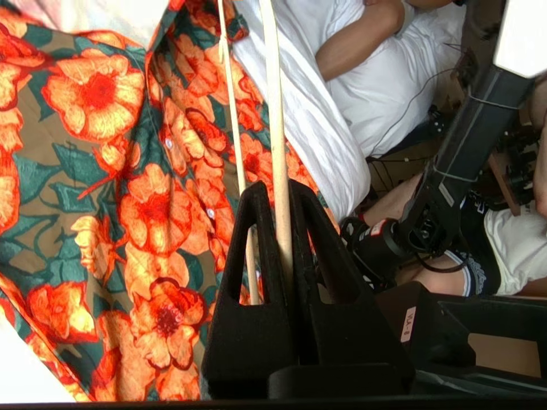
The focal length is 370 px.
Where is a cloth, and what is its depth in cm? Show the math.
Pixel: (57, 157)
Edges: (58, 32), (58, 380)
Size in pixels = 380 − 32 = 348 px
Real size ≈ 35.0 cm
Depth = focal length × real size ÷ size in pixels = 370 × 35.0 ÷ 348 = 37.2 cm
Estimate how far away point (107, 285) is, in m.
0.374
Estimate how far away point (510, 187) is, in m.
1.225
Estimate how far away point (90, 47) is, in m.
0.402
